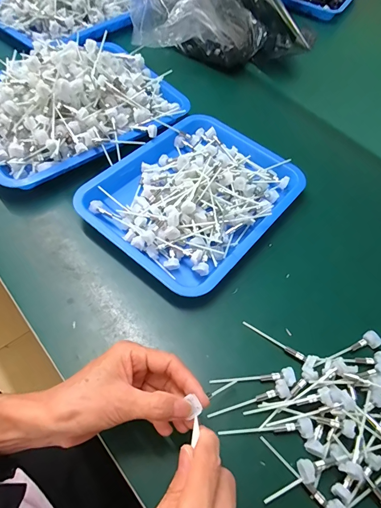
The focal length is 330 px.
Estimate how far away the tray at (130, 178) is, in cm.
46.6
